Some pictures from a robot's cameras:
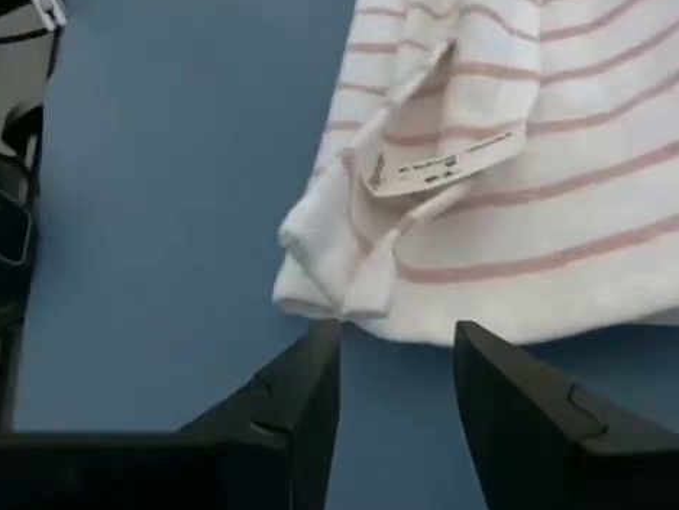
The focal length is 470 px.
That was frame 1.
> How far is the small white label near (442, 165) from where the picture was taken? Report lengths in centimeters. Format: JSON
{"answer_cm": 16.8}
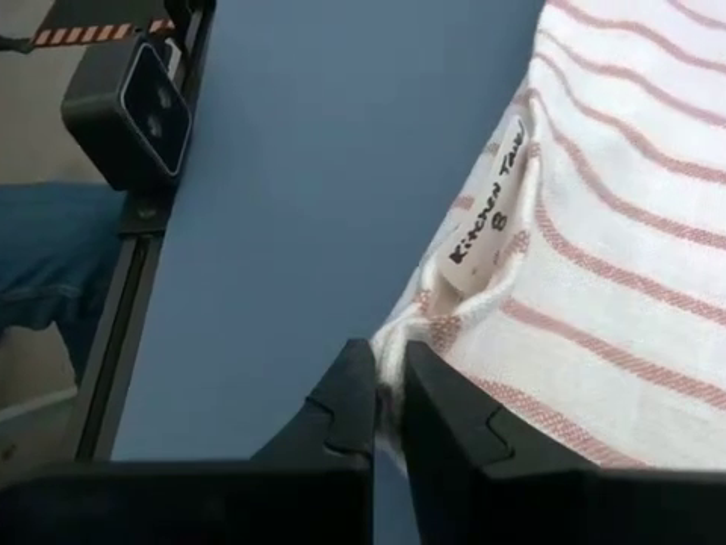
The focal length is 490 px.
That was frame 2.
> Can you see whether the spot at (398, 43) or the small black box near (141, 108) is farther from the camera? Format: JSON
{"answer": "spot at (398, 43)"}
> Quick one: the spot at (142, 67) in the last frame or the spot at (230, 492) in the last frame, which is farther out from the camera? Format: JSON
{"answer": "spot at (142, 67) in the last frame"}
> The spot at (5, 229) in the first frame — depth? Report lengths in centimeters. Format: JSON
{"answer_cm": 22.8}
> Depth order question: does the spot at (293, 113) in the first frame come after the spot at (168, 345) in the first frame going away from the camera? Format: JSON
{"answer": true}
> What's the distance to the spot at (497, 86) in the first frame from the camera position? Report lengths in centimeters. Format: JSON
{"answer_cm": 19.4}
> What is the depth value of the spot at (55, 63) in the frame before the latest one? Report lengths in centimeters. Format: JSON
{"answer_cm": 40.2}
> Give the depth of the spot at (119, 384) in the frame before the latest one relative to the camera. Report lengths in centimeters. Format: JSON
{"answer_cm": 18.0}
